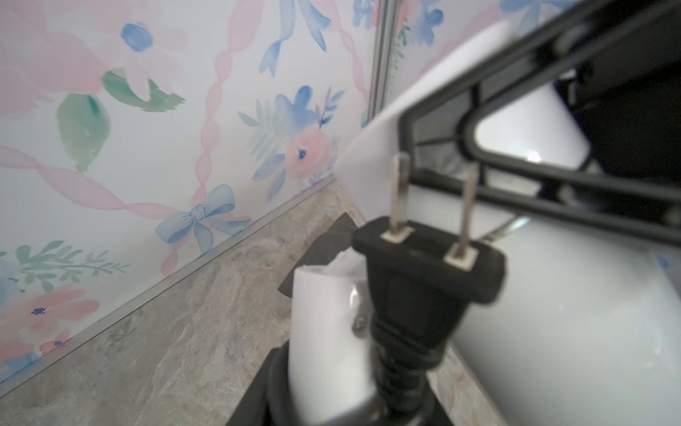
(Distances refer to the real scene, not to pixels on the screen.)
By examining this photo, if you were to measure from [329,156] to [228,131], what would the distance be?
0.280 metres

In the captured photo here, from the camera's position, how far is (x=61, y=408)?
0.313 metres

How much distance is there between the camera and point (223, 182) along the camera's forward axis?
46.3cm

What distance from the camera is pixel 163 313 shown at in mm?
401

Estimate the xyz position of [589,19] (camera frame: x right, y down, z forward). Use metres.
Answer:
(0.046, -0.033, 0.046)

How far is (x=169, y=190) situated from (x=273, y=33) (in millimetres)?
298

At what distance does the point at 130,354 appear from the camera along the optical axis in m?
0.359

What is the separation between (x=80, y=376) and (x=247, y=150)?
0.405 m

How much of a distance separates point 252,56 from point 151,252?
357mm

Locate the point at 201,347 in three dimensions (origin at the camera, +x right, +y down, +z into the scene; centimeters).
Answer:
(-21.4, 19.4, 36.7)

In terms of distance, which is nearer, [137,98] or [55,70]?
[55,70]

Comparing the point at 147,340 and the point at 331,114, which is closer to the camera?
the point at 147,340

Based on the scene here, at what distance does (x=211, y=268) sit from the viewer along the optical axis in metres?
0.461

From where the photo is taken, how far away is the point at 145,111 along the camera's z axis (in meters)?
0.333

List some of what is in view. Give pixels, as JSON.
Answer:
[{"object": "white handle", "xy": [325, 310]}, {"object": "black two-prong plug", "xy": [421, 268]}]

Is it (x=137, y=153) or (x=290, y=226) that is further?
(x=290, y=226)

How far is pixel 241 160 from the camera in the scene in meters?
0.472

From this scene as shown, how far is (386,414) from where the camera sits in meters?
0.067
